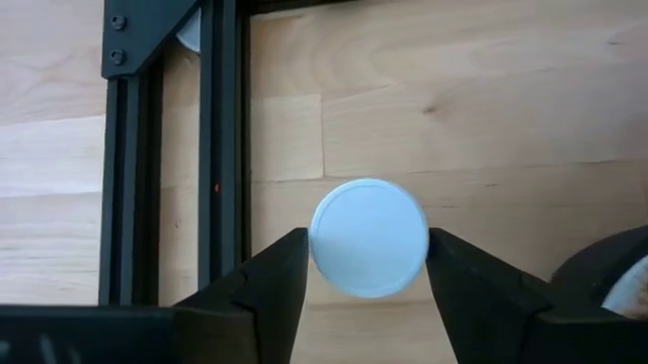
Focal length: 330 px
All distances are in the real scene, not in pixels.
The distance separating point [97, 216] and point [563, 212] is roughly 23.9 cm.
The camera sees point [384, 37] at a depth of 17.0 cm.
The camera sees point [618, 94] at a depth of 14.9 cm.
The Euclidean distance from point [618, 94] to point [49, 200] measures 30.2 cm.
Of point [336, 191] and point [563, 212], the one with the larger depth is point [563, 212].
